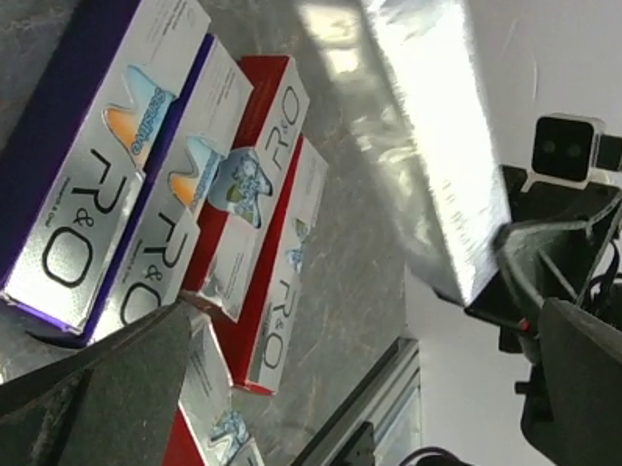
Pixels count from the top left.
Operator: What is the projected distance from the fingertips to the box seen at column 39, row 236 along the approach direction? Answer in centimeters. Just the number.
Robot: 7.9
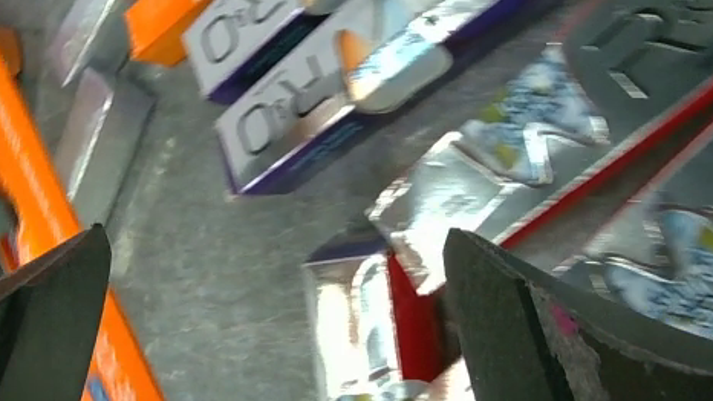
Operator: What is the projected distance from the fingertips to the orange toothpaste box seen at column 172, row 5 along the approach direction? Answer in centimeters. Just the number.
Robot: 24.4
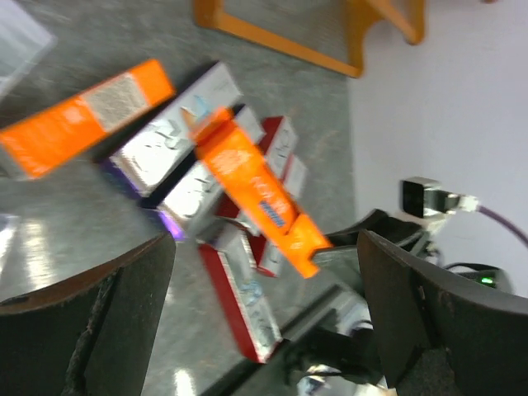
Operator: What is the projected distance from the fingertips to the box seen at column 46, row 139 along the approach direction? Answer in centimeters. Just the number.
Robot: 10.9
